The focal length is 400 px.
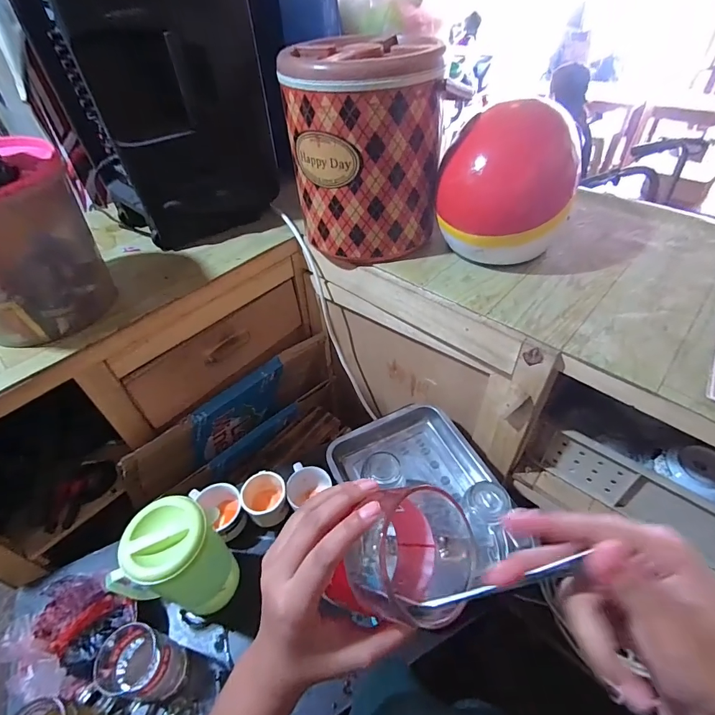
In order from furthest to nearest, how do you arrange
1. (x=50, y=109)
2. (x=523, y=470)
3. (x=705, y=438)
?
(x=50, y=109) → (x=523, y=470) → (x=705, y=438)

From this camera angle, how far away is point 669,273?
710 mm

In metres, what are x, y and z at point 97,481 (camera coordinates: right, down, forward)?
(-0.548, 0.261, 0.841)

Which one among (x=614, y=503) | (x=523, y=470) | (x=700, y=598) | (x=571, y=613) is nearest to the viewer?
(x=700, y=598)

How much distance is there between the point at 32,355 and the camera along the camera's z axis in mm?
659

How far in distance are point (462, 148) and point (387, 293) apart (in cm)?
27.6

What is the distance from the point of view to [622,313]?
2.103 ft

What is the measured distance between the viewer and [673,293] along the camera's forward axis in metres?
0.667

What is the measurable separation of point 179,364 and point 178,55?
53.9 centimetres

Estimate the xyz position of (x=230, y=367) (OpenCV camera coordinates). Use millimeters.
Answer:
(-284, 23, 892)

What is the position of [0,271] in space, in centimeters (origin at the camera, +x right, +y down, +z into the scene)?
(-54.1, -13.0, 60.5)

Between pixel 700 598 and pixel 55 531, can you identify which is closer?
pixel 700 598

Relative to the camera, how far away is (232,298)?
0.827 m

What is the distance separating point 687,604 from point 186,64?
2.972 ft

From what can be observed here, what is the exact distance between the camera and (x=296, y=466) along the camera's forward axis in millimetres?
746

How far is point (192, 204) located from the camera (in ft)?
2.712

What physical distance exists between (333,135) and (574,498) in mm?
779

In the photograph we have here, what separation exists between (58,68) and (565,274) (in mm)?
1002

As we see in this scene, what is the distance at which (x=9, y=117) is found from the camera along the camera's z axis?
4.114ft

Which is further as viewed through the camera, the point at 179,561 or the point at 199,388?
the point at 199,388

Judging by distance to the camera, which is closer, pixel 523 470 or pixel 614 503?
pixel 614 503

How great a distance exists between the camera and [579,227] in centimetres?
82.8

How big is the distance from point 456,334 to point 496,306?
8.1cm
